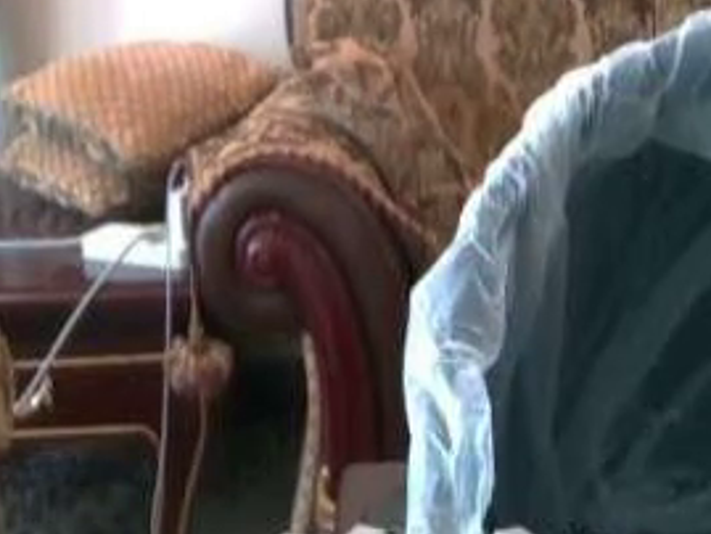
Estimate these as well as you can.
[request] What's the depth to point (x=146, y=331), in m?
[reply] 1.388 m.
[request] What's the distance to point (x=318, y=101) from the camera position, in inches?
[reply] 55.9 in.
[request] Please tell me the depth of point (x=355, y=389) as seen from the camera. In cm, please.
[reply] 130.7 cm.
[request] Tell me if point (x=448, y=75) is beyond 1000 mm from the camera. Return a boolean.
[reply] True
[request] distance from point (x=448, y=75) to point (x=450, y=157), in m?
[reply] 0.394 m.
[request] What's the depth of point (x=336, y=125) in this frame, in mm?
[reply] 1409 mm.
